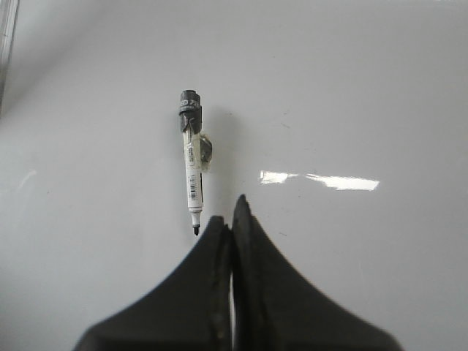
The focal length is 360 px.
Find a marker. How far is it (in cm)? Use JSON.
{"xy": [191, 107], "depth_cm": 33.4}
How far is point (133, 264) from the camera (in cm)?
34.6
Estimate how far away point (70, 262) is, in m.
0.346
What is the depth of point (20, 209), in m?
0.353
